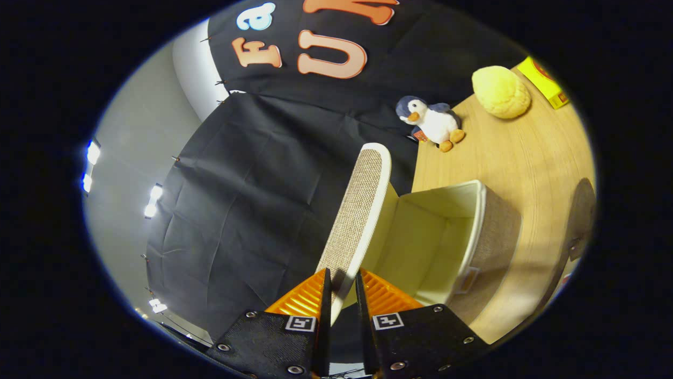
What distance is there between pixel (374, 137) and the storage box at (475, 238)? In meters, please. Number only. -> 0.959
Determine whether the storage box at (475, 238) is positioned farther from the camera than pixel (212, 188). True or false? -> False
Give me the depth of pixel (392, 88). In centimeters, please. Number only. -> 66.0
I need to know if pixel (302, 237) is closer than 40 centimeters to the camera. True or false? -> False
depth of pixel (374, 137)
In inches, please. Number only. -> 39.2
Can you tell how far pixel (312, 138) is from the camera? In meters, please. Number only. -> 1.022
